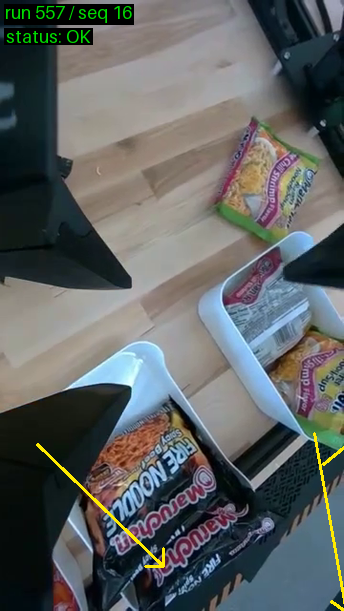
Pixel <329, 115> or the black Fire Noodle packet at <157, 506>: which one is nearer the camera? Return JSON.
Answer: {"estimate": "black Fire Noodle packet at <157, 506>"}
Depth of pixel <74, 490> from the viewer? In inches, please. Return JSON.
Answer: {"estimate_in": 2.6}
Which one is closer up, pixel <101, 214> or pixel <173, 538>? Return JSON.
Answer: {"estimate": "pixel <173, 538>"}
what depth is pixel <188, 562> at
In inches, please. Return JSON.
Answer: {"estimate_in": 9.2}
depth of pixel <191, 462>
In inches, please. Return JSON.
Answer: {"estimate_in": 11.2}
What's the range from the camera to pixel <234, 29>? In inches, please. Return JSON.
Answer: {"estimate_in": 17.5}
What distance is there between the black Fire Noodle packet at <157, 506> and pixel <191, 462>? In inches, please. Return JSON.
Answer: {"estimate_in": 1.8}
